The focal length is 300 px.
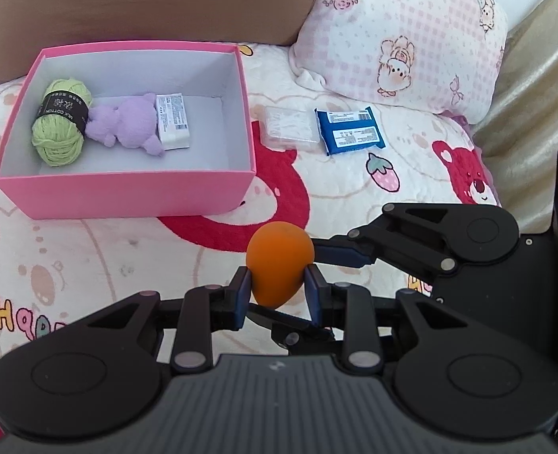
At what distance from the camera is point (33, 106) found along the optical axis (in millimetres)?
260

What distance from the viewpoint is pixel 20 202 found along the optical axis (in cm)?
23.9

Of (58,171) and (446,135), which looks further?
(446,135)

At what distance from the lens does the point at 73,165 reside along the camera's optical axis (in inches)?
12.64

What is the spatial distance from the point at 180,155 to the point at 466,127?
0.700 meters

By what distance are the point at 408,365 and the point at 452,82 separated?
2.464 feet

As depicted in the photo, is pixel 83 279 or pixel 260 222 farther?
pixel 260 222

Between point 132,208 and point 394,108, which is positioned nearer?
point 132,208

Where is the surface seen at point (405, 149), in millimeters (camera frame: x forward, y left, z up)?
(544, -256, 152)

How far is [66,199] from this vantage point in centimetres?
26.0

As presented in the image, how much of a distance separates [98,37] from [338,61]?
1.405ft

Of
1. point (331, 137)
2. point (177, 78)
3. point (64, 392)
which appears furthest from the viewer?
point (331, 137)

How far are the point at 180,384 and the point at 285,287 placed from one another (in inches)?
3.58

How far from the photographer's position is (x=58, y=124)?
10.50 inches

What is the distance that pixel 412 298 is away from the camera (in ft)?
0.294

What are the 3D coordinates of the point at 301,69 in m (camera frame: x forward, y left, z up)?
(0.501, -0.042, 0.294)

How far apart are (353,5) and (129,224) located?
527 millimetres

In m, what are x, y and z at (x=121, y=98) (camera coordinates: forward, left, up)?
(0.375, 0.241, 0.191)

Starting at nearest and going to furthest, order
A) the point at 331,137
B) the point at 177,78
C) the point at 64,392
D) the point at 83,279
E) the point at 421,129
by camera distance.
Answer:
1. the point at 64,392
2. the point at 83,279
3. the point at 177,78
4. the point at 331,137
5. the point at 421,129

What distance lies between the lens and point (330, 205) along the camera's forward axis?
0.442 metres

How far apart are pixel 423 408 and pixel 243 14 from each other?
1.853 feet

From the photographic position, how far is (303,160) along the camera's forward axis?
1.500 feet

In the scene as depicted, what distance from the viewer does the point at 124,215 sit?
1.061ft
